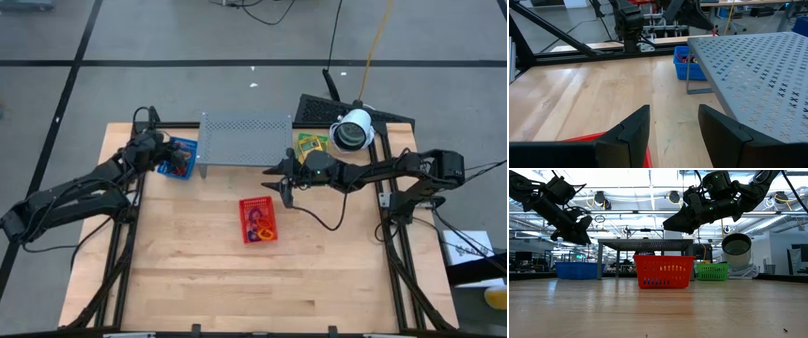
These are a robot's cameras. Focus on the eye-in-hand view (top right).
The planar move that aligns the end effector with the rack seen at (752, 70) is 11.1 cm to the right and 0.4 cm up.
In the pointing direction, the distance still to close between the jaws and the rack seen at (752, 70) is 9.6 cm.
